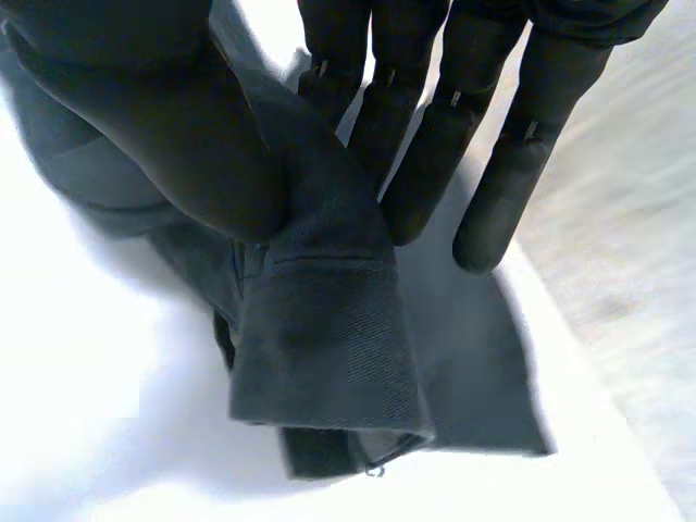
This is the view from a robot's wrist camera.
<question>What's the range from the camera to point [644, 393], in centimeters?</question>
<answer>roughly 46.8 cm</answer>
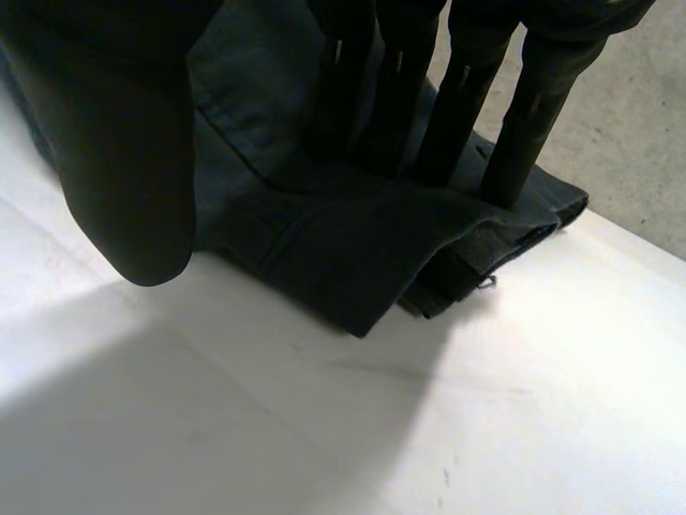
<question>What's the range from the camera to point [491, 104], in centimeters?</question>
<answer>roughly 52.6 cm</answer>
